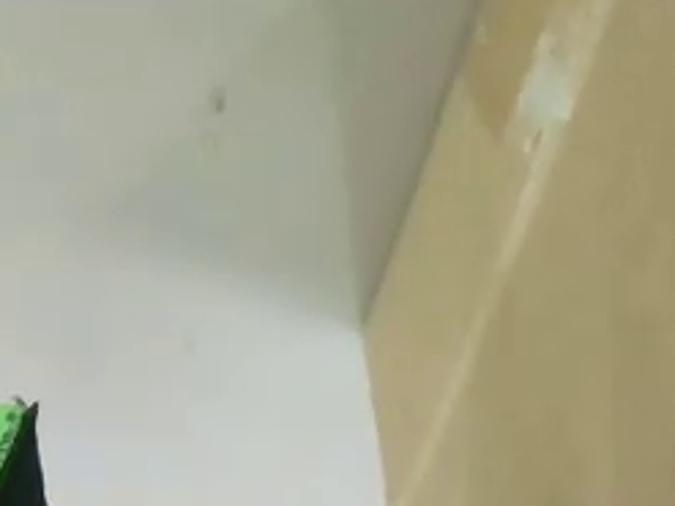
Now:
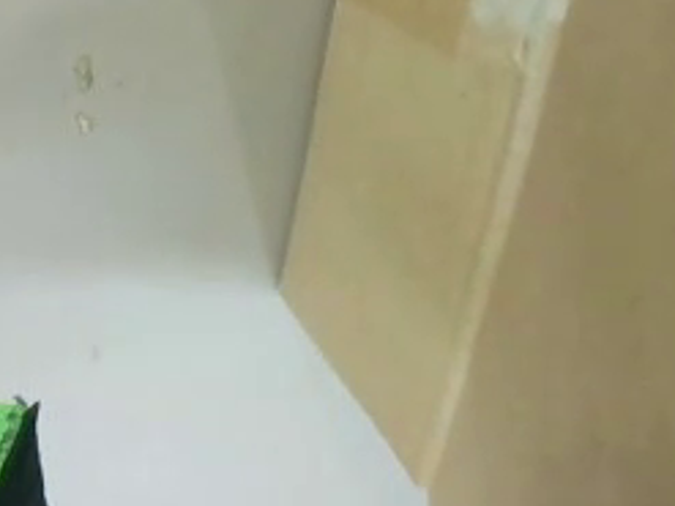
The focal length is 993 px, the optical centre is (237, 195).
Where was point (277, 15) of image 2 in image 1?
[400, 84]
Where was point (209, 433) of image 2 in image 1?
[276, 451]
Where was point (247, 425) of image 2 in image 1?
[314, 454]
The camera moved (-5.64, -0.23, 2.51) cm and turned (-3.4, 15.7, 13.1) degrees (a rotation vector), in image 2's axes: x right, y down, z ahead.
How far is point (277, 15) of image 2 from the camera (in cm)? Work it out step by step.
In image 1: (400, 84)
Lens distortion: small
Corrected for the turn = (400, 84) rotated by (3.4, -15.7, -13.1) degrees = (92, 21)
Shift in x = 92 − 277 = -185 px
Pixels from centre = 92 − 237 = -145 px
Depth = (focal length × move right − pixels from centre × move ahead) / shift = (993 × (-5.64) − (-145) × 2.51) / (-185) = (-5600.52 − (-363.95)) / (-185) = -5236.57 / (-185) = 28.3 cm
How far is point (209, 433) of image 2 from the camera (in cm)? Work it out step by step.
In image 1: (276, 451)
Lens distortion: small
Corrected for the turn = (276, 451) rotated by (3.4, -15.7, -13.1) degrees = (55, 409)
Shift in x = 55 − 209 = -154 px
Pixels from centre = 55 − 237 = -182 px
Depth = (focal length × move right − pixels from centre × move ahead) / shift = (993 × (-5.64) − (-182) × 2.51) / (-154) = (-5600.52 − (-456.82)) / (-154) = -5143.7 / (-154) = 33.4 cm
